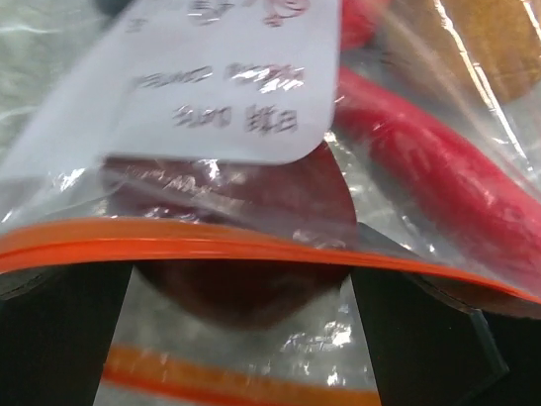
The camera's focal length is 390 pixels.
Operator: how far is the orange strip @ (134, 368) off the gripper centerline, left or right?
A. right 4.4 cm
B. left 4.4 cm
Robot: B. left 4.4 cm
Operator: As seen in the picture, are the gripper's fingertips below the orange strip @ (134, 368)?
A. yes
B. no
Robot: B. no
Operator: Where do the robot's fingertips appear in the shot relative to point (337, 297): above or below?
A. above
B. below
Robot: A. above
